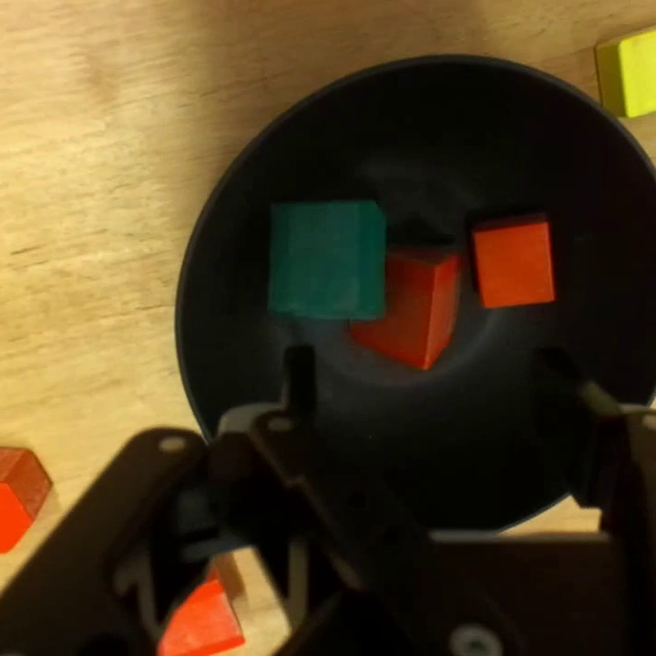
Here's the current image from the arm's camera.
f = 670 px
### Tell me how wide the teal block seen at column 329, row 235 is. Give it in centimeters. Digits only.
4.2

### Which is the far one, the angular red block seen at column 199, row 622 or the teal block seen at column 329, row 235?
angular red block

